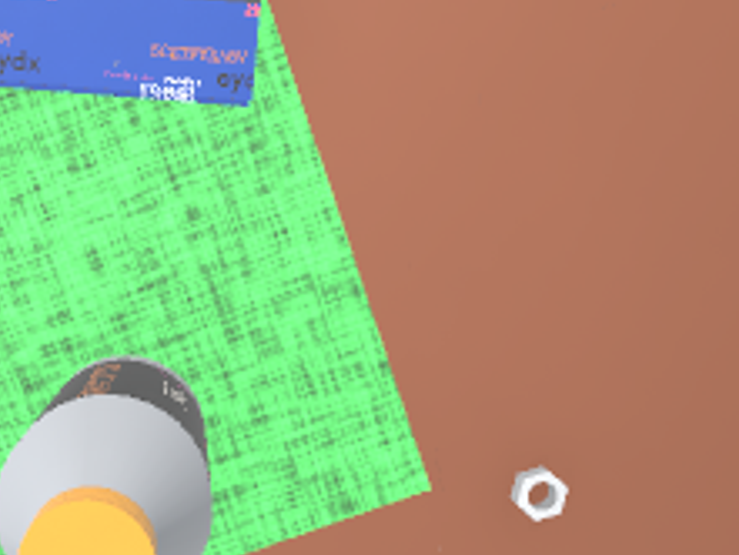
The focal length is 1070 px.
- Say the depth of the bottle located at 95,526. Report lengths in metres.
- 0.216 m from the camera.
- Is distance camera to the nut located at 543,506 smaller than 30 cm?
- no
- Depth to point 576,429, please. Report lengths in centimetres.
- Roughly 39.7 cm from the viewpoint.
